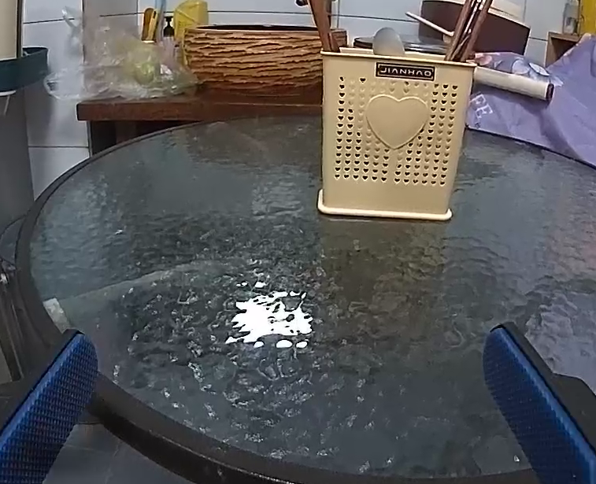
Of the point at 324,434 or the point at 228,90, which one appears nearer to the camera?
the point at 324,434

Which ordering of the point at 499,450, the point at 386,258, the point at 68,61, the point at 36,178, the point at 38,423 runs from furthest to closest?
the point at 36,178 → the point at 68,61 → the point at 386,258 → the point at 499,450 → the point at 38,423

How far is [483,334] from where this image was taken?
306 millimetres

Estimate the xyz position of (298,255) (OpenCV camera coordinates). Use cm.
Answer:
(0.0, 1.1, 40.0)

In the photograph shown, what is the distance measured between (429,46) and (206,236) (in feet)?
2.634

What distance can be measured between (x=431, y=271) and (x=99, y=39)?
89.7cm

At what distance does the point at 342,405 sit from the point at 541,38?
1.492 metres

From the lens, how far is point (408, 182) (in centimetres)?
45.2

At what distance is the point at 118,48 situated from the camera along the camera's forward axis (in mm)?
953

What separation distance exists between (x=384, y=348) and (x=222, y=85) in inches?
32.80

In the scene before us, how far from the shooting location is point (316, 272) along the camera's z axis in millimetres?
375

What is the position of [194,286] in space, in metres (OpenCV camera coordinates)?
(-0.077, 0.034, 0.352)

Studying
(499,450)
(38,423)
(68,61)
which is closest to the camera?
(38,423)

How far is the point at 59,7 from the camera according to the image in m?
0.881

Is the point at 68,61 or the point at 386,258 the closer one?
the point at 386,258

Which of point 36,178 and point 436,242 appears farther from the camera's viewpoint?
point 36,178

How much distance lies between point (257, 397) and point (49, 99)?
996 millimetres

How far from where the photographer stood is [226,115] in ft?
3.108

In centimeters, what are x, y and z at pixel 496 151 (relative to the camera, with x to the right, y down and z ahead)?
(31.7, -13.9, 71.5)

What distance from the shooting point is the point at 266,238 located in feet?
1.391

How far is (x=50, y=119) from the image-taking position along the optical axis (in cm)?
99.7

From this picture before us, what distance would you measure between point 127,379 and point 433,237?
297mm

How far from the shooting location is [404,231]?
17.51 inches
